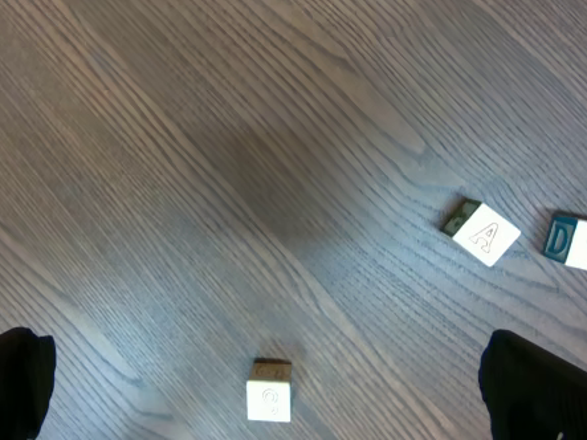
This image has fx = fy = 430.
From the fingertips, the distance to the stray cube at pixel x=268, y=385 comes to 8.9 in.
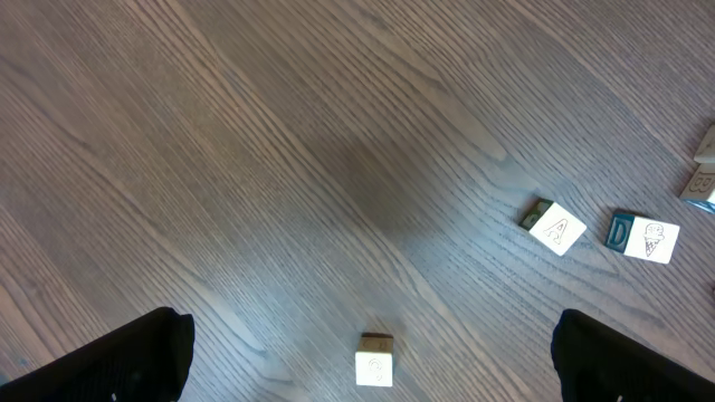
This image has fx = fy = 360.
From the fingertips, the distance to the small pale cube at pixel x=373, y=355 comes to 9.0 in.
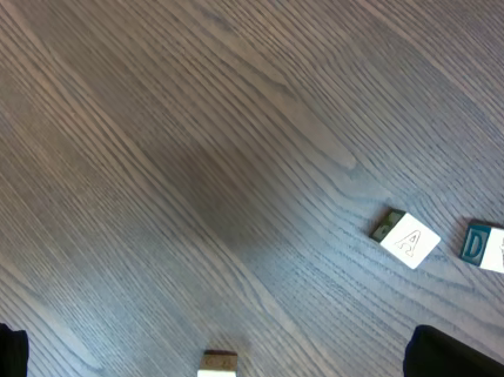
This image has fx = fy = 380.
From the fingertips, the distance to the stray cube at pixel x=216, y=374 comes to 8.9 in.
